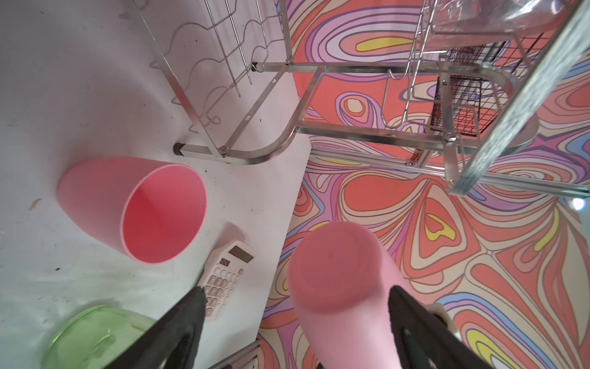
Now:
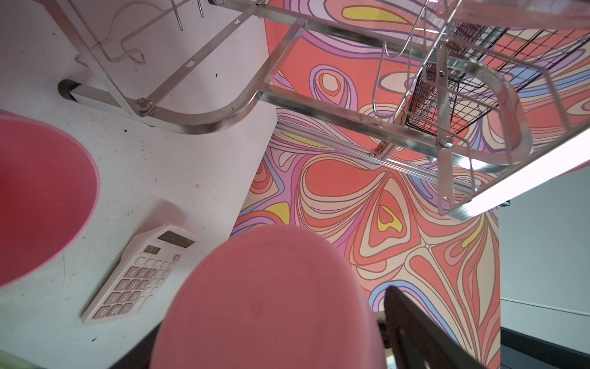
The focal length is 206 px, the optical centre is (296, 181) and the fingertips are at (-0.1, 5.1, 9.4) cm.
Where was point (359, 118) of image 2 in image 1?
[376, 132]
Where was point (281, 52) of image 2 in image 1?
[309, 94]
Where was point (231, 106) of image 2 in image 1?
[278, 140]
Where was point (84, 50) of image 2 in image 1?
[196, 122]
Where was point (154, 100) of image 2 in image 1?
[229, 146]
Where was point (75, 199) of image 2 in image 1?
[195, 212]
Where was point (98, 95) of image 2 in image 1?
[195, 149]
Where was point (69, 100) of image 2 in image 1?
[178, 155]
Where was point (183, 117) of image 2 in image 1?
[248, 153]
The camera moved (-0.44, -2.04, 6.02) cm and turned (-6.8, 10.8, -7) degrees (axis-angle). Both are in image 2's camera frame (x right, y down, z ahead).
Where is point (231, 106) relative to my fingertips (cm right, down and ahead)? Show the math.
Same point in image 1: (278, 140)
Lens distortion: small
Corrected for the turn = (278, 140) rotated by (6.8, -10.8, 7) degrees = (244, 107)
Parallax in x = 244 - 231 = 13 px
Pixels from centre = 244 - 296 = -52 px
Depth = (focal length · move right - pixels from centre · move ahead) / parallax = (206 · (-0.44) - (-52) · 6.02) / 13 = (-90.64 - (-313.04)) / 13 = 222.4 / 13 = 17.1 cm
Right of the camera ≈ -5.4 cm
Down from the camera ≈ -5.8 cm
From the fingertips = (right, down, depth) - fingertips = (-5.4, -5.8, 17.1) - (-0.1, 5.1, 9.4) = (-5.3, -10.9, 7.7) cm
If I closed now, would that point be between the fingertips? no
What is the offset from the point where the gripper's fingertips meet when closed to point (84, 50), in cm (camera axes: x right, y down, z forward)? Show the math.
Same point in image 1: (196, 122)
Lens distortion: small
Corrected for the turn = (196, 122) rotated by (6.8, -10.8, 7) degrees = (147, 69)
Parallax in x = 147 - 84 = 63 px
Pixels from centre = 147 - 296 = -149 px
Depth = (focal length · move right - pixels from centre · move ahead) / parallax = (206 · (-0.44) - (-149) · 6.02) / 63 = (-90.64 - (-896.98)) / 63 = 806.34 / 63 = 12.8 cm
Right of the camera ≈ -13.2 cm
Down from the camera ≈ -7.6 cm
From the fingertips = (right, down, depth) - fingertips = (-13.2, -7.6, 12.8) - (-0.1, 5.1, 9.4) = (-13.1, -12.7, 3.4) cm
If I closed now, would that point be between the fingertips? no
